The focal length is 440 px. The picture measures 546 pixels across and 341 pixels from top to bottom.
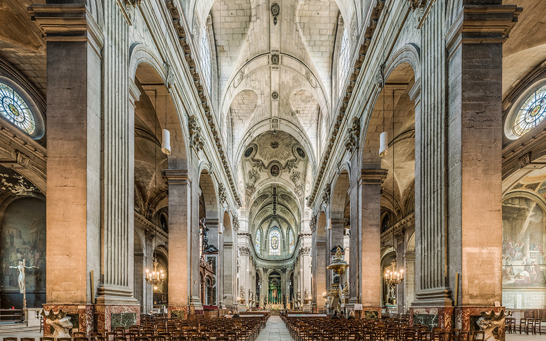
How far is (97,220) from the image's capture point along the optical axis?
8523mm

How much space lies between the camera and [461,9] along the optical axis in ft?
27.1

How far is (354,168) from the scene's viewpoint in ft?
60.7

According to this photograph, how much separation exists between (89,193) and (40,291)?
16316 millimetres

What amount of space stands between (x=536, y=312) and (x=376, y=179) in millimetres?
12261

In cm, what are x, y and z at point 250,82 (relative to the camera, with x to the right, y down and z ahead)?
(-164, -643, 3228)

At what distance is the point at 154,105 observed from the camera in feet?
51.1

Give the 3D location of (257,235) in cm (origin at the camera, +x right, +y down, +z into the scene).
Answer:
(-244, 1033, 7000)

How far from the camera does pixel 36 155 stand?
18062 millimetres

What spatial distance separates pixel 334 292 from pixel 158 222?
53.4ft

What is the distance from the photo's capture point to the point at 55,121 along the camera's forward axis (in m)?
8.22

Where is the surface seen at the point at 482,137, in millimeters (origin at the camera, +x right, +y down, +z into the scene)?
(3901, -621, 8227)

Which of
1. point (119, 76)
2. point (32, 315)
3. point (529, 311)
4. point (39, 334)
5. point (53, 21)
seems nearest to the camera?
point (53, 21)

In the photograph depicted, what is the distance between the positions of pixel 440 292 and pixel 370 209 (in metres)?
8.09

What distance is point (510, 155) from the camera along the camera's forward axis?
18719mm

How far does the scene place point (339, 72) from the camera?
24672mm

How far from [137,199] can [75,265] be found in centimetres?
2362

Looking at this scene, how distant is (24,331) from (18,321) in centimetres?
299

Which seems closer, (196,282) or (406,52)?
(406,52)

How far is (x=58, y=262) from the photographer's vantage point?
25.9 ft

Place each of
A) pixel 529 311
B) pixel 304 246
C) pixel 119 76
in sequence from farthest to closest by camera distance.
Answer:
pixel 304 246 → pixel 529 311 → pixel 119 76

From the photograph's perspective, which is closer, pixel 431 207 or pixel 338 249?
pixel 431 207
